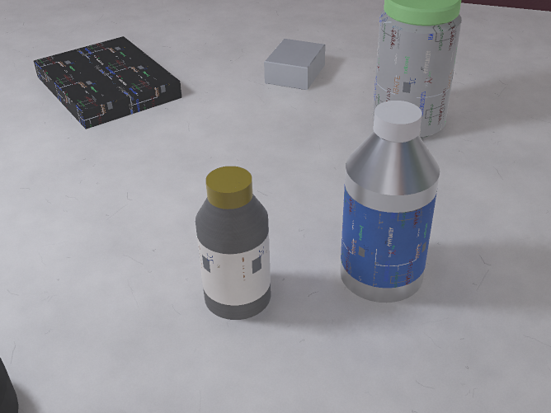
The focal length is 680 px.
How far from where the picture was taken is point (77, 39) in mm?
872

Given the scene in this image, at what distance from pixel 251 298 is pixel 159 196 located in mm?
170

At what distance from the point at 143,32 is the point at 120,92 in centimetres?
20.3

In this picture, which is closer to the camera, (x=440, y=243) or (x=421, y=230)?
(x=421, y=230)

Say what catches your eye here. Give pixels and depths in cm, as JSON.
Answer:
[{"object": "jar", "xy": [418, 50], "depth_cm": 61.0}, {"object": "block", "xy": [294, 63], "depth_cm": 74.7}, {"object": "box", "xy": [107, 81], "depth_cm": 73.5}, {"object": "bottle", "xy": [388, 207], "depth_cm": 44.5}]

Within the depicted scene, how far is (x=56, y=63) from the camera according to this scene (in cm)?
77.0

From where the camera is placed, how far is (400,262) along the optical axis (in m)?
0.475

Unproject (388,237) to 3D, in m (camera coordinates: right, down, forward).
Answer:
(0.076, 0.021, 0.461)

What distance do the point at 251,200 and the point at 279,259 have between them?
0.102m

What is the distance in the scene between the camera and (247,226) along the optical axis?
17.52 inches

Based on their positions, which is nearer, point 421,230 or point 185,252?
point 421,230

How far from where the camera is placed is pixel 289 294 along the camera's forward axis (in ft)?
1.664

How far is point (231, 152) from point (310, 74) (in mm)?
154

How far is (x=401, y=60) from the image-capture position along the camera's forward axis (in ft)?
2.037

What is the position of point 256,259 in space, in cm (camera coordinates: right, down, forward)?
(-1.3, 3.6, 46.1)

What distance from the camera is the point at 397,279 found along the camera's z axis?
19.07 inches

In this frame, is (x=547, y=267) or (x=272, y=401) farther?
(x=547, y=267)

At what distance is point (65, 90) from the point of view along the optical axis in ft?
2.364
